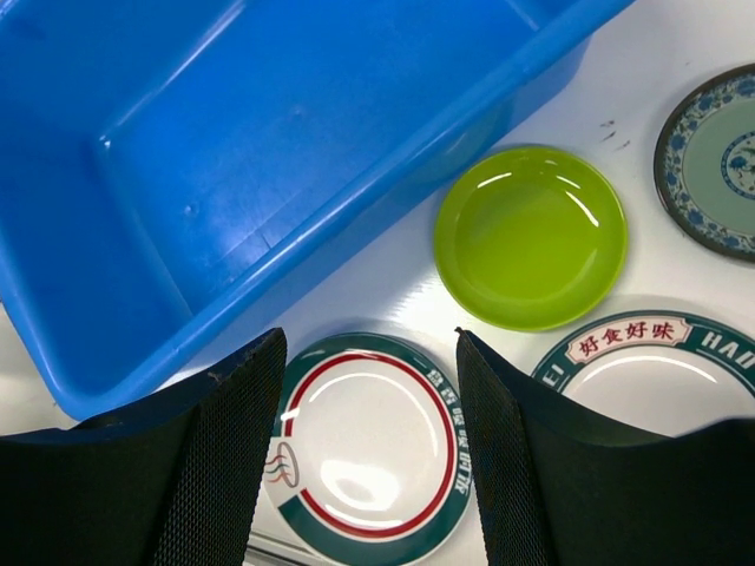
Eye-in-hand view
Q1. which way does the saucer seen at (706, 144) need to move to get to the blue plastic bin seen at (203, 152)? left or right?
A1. Left

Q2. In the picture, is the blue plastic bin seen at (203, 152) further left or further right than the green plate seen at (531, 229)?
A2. Left

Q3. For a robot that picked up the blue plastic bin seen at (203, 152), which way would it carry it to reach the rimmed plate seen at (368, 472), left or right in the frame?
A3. Right

